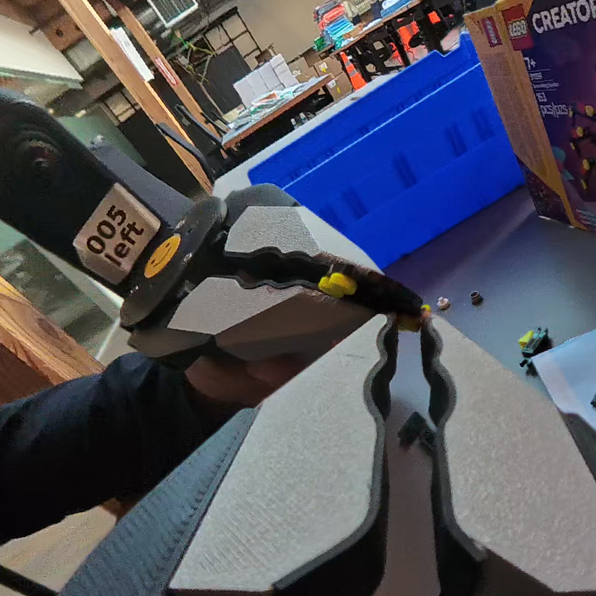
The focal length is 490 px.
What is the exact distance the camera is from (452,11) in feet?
13.773

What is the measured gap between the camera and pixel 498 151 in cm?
39.0

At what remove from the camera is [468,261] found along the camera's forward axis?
0.355m

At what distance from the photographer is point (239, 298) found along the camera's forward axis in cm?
18.8

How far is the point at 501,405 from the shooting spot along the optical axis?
0.288 feet

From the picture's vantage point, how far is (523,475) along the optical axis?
0.233 ft

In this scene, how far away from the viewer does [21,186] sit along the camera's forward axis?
23.3 centimetres

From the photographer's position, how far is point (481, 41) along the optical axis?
296mm

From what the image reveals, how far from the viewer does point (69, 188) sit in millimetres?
245
